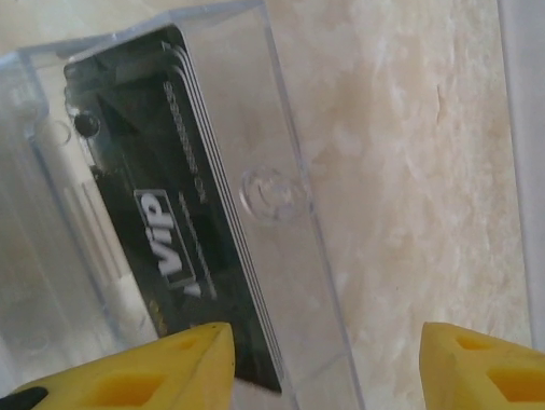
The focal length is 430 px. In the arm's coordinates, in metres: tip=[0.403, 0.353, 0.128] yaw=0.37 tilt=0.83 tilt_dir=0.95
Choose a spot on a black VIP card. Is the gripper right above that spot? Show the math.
Black VIP card: pixel (133, 103)
Going straight down, the gripper lands at: (274, 319)
Gap right in the image ≈ -0.029 m
Gap up in the image ≈ 0.054 m
Image right, in the arm's axes = (cos(yaw), sin(yaw)) = (cos(0.37), sin(0.37)) = (0.932, 0.362)
Image up, in the arm's axes = (-sin(yaw), cos(yaw)) = (-0.362, 0.932)
Move = gap right × image right + gap up × image up = -0.029 × (0.932, 0.362) + 0.054 × (-0.362, 0.932) = (-0.047, 0.040) m
Target = tip + move = (0.403, 0.353) + (-0.047, 0.040) = (0.356, 0.393) m
Distance to move = √((-0.047)² + 0.040²) = 0.062 m
Lined up (within 0.02 m)? 0.062 ≥ 0.02, so no
